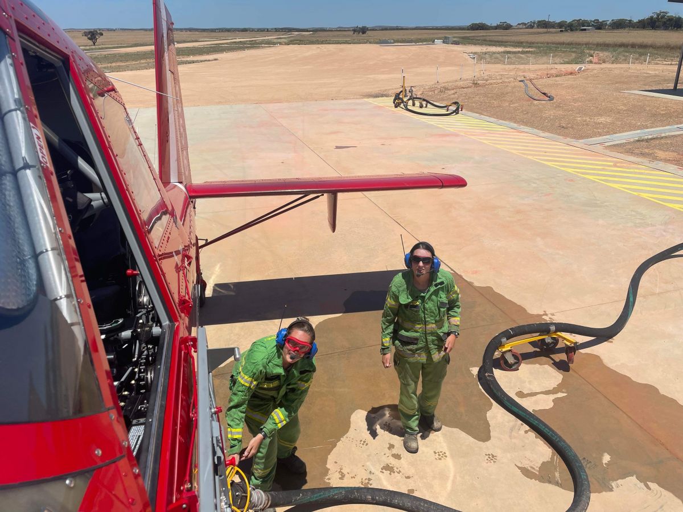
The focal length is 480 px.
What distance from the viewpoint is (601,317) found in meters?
6.30

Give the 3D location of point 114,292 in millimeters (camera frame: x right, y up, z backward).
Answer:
(-1601, -255, -3375)

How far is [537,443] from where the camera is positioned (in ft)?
14.3

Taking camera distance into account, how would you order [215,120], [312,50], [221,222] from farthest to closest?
[312,50] → [215,120] → [221,222]

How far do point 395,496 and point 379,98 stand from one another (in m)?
26.8

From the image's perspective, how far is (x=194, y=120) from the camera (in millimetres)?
21250

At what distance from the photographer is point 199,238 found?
8.75m

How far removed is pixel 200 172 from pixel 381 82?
25.3m

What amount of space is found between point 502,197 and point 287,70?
3956 cm

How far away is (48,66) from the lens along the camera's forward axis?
10.2 ft

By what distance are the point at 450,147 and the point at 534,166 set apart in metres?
3.10

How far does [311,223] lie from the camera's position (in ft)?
31.7

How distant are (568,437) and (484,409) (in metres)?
0.78

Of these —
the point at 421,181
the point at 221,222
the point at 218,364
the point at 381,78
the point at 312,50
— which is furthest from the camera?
the point at 312,50

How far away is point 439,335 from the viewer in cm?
408

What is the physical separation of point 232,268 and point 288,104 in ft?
66.2

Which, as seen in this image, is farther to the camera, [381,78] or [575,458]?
[381,78]

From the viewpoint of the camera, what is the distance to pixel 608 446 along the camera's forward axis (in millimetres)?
4312

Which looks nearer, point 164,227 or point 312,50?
point 164,227

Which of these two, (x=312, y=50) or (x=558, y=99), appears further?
(x=312, y=50)

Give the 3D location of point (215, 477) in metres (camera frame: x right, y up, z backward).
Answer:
(-0.52, -0.92, -1.98)

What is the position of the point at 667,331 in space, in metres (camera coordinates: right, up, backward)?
(4.09, -0.95, -6.00)

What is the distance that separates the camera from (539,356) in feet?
18.4
